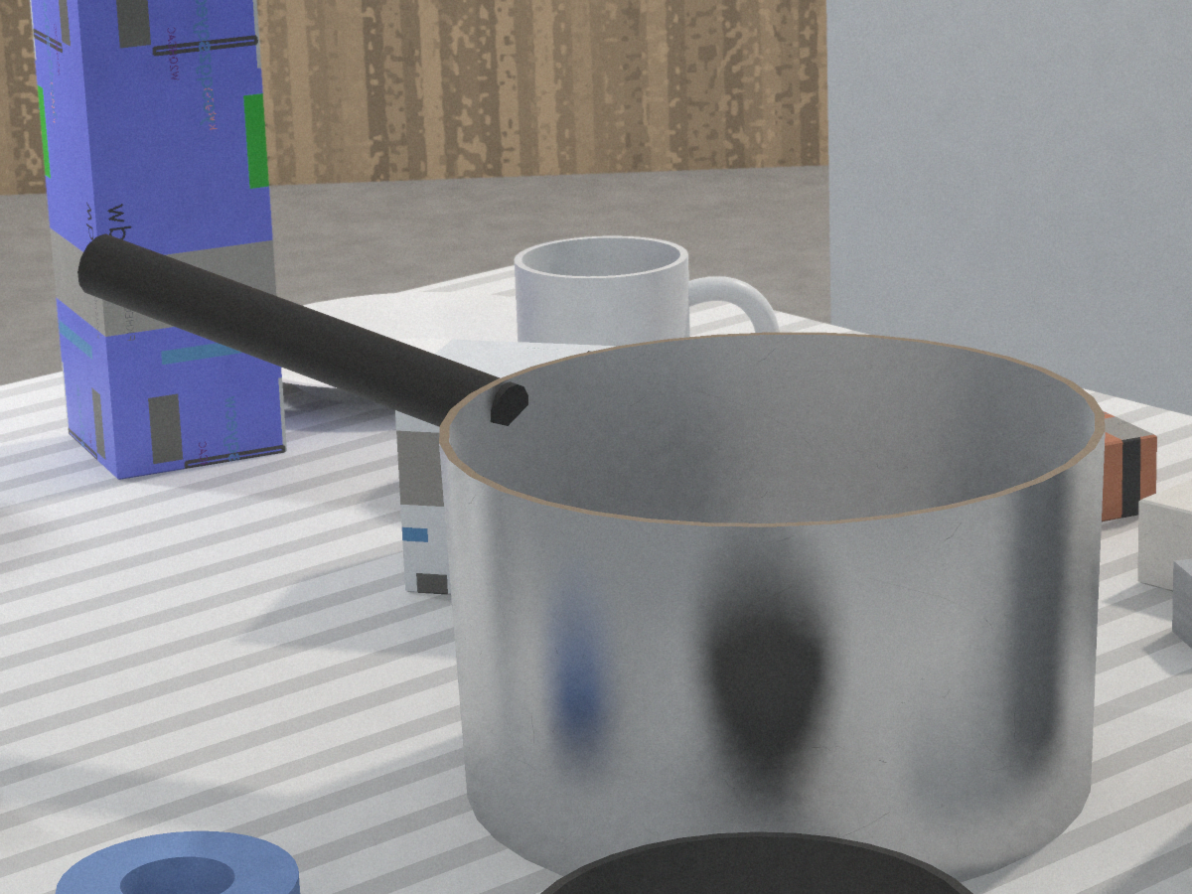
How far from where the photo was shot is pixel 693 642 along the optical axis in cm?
88.5

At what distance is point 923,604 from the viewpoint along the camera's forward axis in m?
0.886

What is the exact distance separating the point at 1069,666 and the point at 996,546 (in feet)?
0.198

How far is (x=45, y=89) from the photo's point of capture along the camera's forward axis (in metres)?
1.321

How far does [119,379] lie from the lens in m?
1.301

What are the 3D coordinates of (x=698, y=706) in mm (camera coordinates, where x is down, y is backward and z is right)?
(72, -891, 29)

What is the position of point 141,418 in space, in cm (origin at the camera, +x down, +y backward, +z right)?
(-1.2, -130.9, -18.6)

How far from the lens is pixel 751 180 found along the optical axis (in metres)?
4.600

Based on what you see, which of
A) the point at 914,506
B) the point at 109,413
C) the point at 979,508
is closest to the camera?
the point at 979,508

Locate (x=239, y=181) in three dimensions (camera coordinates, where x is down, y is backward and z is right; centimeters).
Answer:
(-10.8, -130.1, -14.4)

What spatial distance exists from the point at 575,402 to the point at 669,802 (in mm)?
182

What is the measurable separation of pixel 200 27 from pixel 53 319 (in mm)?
2759

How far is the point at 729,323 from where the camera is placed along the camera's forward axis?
4.964 feet

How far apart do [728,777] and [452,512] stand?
0.118m

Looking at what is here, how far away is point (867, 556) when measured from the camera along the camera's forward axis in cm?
87.6

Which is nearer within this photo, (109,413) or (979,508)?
(979,508)

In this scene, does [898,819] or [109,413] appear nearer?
[898,819]

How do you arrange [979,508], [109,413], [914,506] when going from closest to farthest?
1. [979,508]
2. [914,506]
3. [109,413]

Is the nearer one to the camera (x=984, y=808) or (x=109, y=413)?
(x=984, y=808)

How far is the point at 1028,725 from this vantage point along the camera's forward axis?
921 mm

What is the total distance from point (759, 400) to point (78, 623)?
0.267 meters

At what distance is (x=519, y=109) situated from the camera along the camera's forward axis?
4.649 m

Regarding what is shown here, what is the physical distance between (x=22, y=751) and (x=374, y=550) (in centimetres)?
21.4
